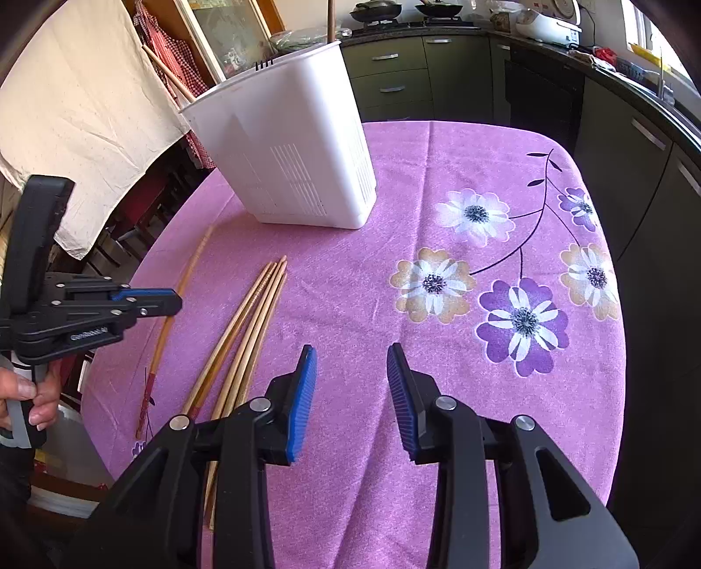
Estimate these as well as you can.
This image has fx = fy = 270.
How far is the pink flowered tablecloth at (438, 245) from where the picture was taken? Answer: 20.7 centimeters
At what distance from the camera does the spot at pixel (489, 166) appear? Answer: 24.5 centimeters
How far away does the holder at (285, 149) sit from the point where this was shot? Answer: 17.7 centimeters
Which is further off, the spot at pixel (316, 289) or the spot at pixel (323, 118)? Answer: the spot at pixel (316, 289)
